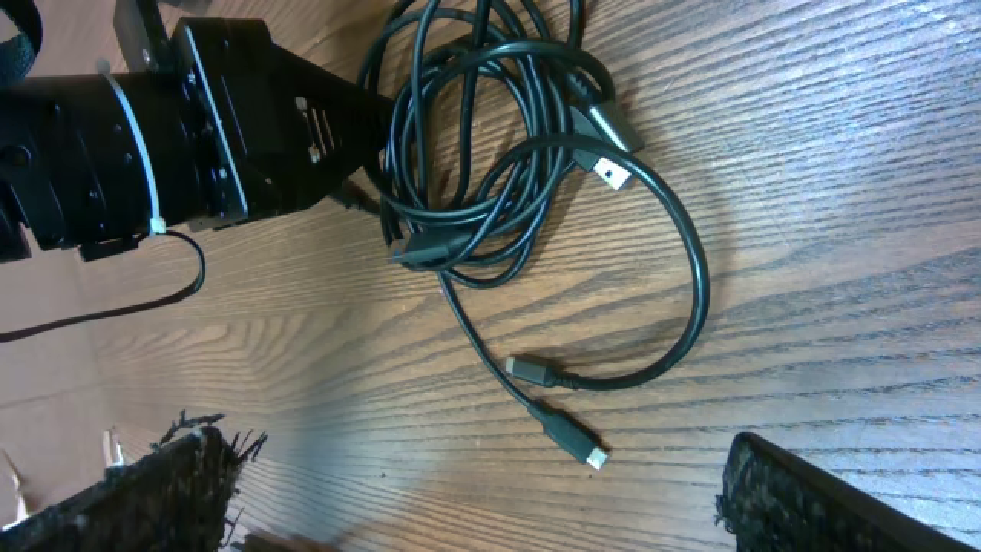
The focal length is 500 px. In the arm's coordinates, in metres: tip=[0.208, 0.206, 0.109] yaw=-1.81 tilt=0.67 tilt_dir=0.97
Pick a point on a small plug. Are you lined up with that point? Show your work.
Small plug: pixel (567, 431)
Spot straight below the gripper: (676, 316)
Offset right in the image: about -0.041 m
Offset up in the image: about -0.060 m
Image right, in the arm's axes = (cos(yaw), sin(yaw)) = (cos(-1.81), sin(-1.81)) = (-0.237, -0.972)
Image up, in the arm's axes = (-sin(yaw), cos(yaw)) = (0.972, -0.237)
Move = offset right * image right + offset up * image up = -0.041 * (-0.237, -0.972) + (-0.060) * (0.972, -0.237) = (-0.049, 0.054) m
Target = tip + move = (0.208, 0.206) + (-0.049, 0.054) = (0.159, 0.260) m
Distance to move = sqrt((-0.049)^2 + 0.054^2) = 0.073 m
Lined up (within 0.02 m)? 0.073 >= 0.02, so no
